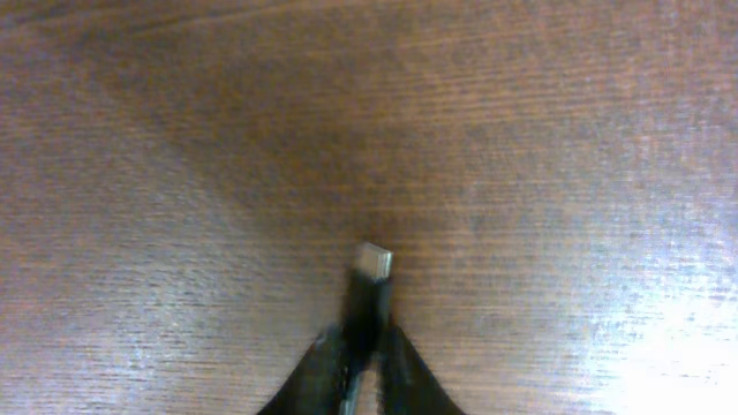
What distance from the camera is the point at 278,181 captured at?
0.095 m

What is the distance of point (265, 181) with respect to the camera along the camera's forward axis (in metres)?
0.096

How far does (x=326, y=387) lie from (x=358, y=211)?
0.041 m

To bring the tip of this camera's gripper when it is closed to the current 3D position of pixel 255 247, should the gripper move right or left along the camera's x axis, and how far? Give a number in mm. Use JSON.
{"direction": "left", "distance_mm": 29}

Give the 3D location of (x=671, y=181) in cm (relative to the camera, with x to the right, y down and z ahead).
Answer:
(6.4, -0.5, 7.8)

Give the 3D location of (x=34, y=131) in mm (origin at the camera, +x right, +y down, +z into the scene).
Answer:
(-95, -21, 106)

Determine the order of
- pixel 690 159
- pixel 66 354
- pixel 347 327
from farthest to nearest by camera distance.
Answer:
pixel 66 354, pixel 347 327, pixel 690 159

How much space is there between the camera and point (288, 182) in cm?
9.5

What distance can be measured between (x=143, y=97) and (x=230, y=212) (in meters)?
0.037

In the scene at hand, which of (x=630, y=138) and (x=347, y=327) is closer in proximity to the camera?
(x=630, y=138)

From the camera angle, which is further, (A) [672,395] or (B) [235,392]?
(B) [235,392]

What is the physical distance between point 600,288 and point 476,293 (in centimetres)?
2.8

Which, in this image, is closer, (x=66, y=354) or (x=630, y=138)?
(x=630, y=138)

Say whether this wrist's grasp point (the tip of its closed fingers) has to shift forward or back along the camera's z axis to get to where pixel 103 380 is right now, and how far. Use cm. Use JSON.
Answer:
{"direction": "forward", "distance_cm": 2.9}

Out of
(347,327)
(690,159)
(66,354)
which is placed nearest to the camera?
(690,159)

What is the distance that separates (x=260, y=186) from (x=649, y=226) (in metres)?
0.091

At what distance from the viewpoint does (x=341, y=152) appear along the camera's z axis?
0.296ft

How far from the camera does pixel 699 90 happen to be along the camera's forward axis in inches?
2.90

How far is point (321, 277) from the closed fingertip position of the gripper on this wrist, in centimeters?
2.0

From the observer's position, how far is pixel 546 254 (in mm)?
86

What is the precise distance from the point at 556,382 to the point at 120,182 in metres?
0.128

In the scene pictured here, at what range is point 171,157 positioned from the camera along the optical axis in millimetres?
100

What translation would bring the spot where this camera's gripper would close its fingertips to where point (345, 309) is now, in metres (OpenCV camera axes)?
(-0.005, -0.007, 0.005)

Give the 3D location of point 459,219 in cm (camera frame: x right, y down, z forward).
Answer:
(2.2, 0.3, 8.8)

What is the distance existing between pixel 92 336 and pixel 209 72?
0.094m

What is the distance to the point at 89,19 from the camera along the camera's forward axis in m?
0.095

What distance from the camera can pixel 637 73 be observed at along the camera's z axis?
75 mm
